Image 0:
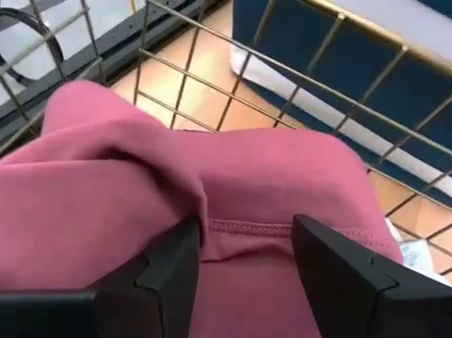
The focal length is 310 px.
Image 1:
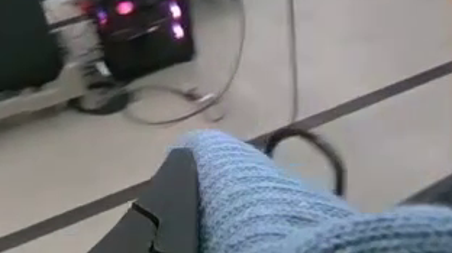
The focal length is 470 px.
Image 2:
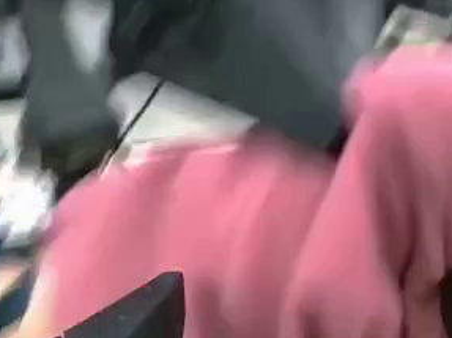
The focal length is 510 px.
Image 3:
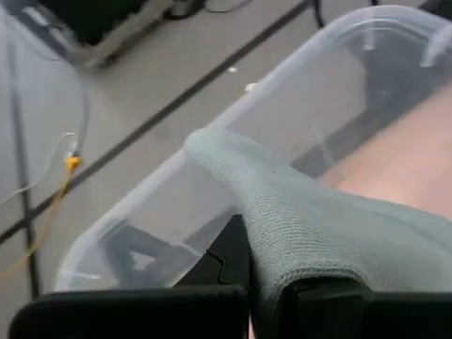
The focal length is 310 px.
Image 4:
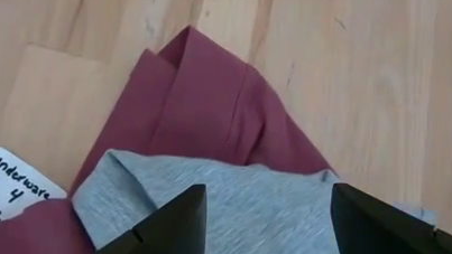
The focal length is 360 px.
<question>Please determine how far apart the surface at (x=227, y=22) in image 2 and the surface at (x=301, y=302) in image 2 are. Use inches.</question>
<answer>2</answer>
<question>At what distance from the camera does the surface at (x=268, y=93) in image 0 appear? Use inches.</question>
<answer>10</answer>
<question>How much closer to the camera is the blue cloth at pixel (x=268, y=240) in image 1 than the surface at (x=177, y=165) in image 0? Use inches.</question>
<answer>1</answer>
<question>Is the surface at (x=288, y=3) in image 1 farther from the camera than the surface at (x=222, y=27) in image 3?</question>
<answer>Yes.</answer>
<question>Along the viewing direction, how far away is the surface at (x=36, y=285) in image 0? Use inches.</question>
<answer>3</answer>
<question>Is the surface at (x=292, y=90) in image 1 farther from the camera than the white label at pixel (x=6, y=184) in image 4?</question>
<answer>Yes.</answer>
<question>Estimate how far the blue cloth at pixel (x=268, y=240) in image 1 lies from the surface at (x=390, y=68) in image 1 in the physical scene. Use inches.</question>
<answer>91</answer>
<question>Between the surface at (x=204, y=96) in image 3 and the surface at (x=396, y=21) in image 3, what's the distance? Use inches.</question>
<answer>58</answer>
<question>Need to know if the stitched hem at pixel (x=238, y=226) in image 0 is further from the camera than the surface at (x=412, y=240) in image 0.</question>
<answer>No.</answer>
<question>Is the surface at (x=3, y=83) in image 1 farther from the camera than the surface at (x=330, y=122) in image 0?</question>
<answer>Yes.</answer>
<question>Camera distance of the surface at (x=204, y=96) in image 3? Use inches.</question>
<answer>62</answer>
